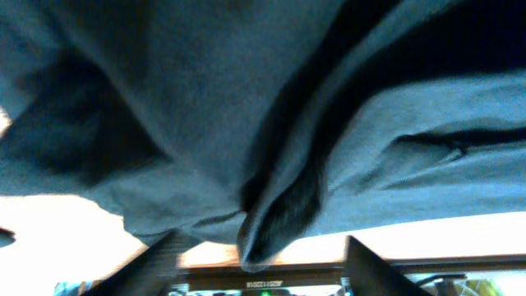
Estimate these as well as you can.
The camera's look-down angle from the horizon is 36 degrees.
